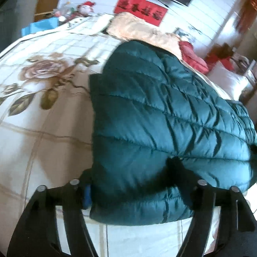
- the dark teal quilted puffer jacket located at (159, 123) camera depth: 10.6 centimetres
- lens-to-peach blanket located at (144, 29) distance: 73.5 centimetres
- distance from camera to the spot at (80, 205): 5.8 centimetres
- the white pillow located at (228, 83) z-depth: 70.7 centimetres
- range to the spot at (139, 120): 10.1 centimetres
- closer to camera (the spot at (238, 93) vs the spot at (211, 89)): the spot at (211, 89)
